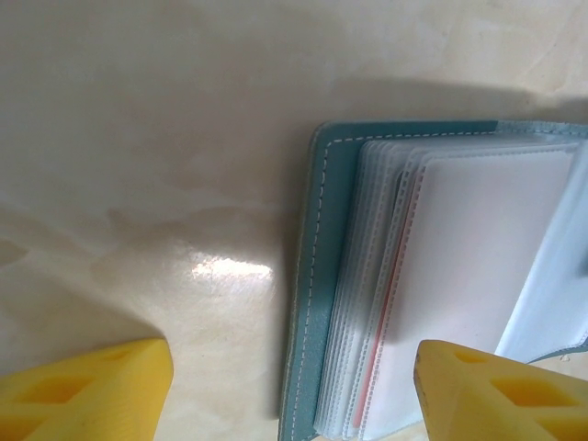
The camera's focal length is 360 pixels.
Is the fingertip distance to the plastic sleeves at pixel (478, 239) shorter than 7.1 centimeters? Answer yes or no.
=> Yes
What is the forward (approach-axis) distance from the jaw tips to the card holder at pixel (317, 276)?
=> 0.6 centimeters
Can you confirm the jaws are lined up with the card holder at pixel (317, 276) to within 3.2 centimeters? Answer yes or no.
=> Yes
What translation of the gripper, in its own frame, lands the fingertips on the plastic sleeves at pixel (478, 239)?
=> 4.7 centimeters to the right, 2.9 centimeters up, 1.1 centimeters forward
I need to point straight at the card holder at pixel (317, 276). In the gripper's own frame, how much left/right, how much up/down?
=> 0.6 centimeters to the right, 2.1 centimeters up
